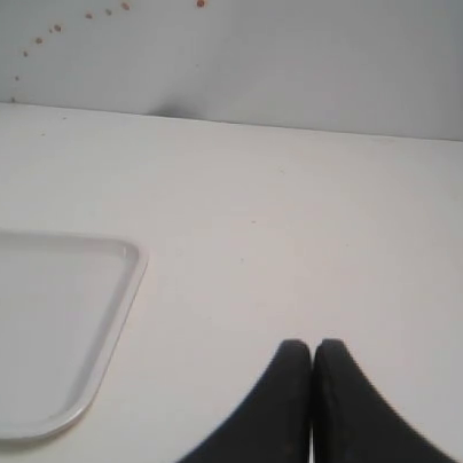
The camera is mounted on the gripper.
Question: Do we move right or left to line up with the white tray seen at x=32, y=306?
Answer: Looks like left.

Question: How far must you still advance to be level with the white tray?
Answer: Approximately 25.8 cm.

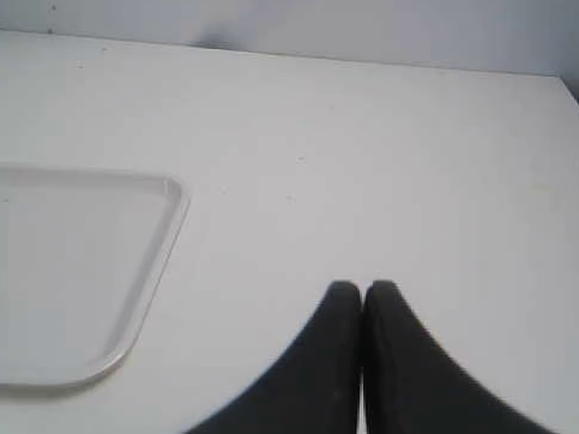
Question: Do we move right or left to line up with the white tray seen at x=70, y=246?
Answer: Looks like left.

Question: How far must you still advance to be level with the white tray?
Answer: Approximately 25.8 cm.

